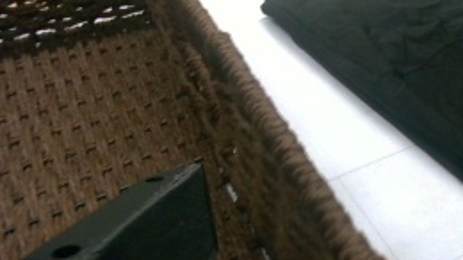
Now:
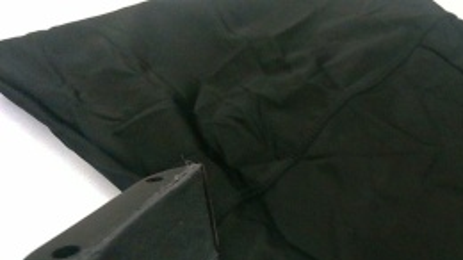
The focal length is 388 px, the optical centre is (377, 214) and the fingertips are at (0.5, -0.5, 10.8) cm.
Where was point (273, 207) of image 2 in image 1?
[408, 80]
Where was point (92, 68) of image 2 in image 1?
[320, 8]
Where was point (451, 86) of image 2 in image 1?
out of view
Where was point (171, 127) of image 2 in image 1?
[360, 37]
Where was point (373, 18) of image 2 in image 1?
out of view
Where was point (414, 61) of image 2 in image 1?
out of view
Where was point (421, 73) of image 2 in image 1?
out of view
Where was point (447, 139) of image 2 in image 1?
out of view
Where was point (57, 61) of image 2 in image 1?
[304, 3]
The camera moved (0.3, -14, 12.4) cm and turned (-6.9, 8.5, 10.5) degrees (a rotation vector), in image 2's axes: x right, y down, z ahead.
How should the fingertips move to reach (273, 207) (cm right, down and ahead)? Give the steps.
Same point in image 1: (408, 80)
Lens distortion: small
Without the rotation = (408, 80) rotated by (6.9, -8.5, -10.5) degrees = (320, 26)
Parallax in y = 26 − 207 = -181 px
Pixels from centre = 26 − 214 = -188 px
Depth = (focal length × move down − pixels from centre × move ahead) / parallax = (388 × (-14) − (-188) × 12.4) / (-181) = (-5432 − (-2331.2)) / (-181) = -3100.8 / (-181) = 17.1 cm
Right of the camera = (x − centre x) × depth / focal length = (273 − 377) × 17.1 / 388 = -4.6 cm
Down from the camera = (y − centre y) × depth / focal length = (207 − 214) × 17.1 / 388 = -0.3 cm
Offset = (right, down, depth) − fingertips = (-4.6, -0.3, 17.1) − (0.5, -0.5, 10.8) = (-5.1, 0.2, 6.3) cm
Is that point where the fingertips would close? no
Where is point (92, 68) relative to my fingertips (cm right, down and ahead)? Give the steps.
Same point in image 1: (320, 8)
Lens distortion: small
Without the rotation = (320, 8) rotated by (6.9, -8.5, -10.5) degrees = (206, -45)
Parallax in x = 206 − 92 = 114 px
Pixels from centre = 206 − 377 = -171 px
Depth = (focal length × move right − pixels from centre × move ahead) / parallax = (388 × 0.3 − (-171) × 12.4) / 114 = (116.4 − (-2120.4)) / 114 = 2236.8 / 114 = 19.6 cm
Right of the camera ≈ -14.6 cm
Down from the camera ≈ -7.5 cm
Offset = (right, down, depth) − fingertips = (-14.6, -7.5, 19.6) − (0.5, -0.5, 10.8) = (-15.1, -7.0, 8.8) cm
Is that point where the fingertips would close? no
